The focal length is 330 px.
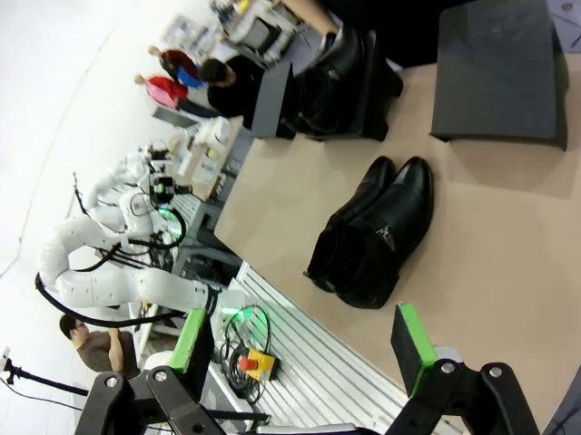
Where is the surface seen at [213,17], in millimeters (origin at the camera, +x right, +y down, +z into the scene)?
(-1233, -3293, 4428)

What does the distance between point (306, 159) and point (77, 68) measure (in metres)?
4.664

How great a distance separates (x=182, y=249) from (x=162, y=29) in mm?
3964

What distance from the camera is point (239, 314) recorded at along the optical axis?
1.086 m

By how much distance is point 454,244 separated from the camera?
448 millimetres

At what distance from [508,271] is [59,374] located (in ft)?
13.602

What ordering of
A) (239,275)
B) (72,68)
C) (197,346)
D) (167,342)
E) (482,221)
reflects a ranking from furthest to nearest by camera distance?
(72,68) > (167,342) > (239,275) > (482,221) > (197,346)

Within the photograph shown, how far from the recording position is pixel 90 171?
4.221m

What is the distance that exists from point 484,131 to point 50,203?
5286 mm

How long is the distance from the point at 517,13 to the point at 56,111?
5.185 metres

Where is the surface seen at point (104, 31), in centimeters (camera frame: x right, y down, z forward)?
(-272.8, -282.6, 367.4)

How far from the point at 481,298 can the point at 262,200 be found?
28.63 inches

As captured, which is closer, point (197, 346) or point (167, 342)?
point (197, 346)

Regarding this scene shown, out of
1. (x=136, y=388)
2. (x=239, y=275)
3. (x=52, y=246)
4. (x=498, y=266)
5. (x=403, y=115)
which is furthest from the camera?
(x=239, y=275)

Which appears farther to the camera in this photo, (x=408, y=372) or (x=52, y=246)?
(x=52, y=246)

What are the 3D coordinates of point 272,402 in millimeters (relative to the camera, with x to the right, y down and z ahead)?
(-52, 508, 836)

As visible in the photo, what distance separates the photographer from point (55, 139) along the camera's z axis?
149.83 inches

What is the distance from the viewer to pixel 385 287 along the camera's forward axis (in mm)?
498

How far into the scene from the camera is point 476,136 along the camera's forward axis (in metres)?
0.415

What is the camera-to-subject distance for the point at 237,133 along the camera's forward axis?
2.057 m

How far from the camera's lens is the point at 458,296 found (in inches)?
16.26

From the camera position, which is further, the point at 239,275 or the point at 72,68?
the point at 72,68

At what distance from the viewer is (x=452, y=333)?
399 millimetres
